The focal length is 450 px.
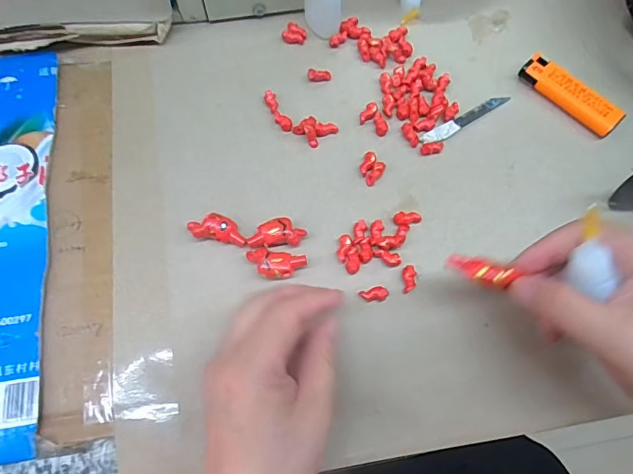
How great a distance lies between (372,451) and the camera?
0.873 ft

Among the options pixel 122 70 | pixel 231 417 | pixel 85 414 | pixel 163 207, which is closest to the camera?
pixel 231 417

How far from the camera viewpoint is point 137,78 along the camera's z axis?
350 millimetres

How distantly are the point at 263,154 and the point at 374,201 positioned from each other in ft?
0.292

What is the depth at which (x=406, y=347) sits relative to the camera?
0.289 meters

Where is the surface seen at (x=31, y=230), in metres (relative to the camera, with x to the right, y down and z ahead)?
(-0.192, -0.004, 0.301)

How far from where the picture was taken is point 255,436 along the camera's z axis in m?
0.196

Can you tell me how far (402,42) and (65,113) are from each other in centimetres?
26.8

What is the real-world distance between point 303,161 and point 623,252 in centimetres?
20.4

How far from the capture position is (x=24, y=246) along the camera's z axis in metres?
0.296

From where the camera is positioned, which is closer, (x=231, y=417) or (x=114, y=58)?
(x=231, y=417)

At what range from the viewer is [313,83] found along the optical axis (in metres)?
0.351

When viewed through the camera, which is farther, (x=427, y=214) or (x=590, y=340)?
(x=427, y=214)

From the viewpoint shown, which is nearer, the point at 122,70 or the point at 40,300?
the point at 40,300

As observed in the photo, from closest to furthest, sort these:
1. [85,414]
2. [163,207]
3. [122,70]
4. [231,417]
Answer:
[231,417] → [85,414] → [163,207] → [122,70]

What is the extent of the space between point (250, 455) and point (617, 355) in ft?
0.576

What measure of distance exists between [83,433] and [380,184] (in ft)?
0.807

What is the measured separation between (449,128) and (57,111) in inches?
11.60

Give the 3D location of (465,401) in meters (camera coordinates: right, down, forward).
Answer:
(0.093, 0.103, 0.281)

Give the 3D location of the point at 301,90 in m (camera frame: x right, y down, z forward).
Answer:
(-0.012, -0.114, 0.349)

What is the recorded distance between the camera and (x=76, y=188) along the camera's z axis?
1.036 feet

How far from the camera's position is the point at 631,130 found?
34.0cm

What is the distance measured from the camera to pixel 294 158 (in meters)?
0.329
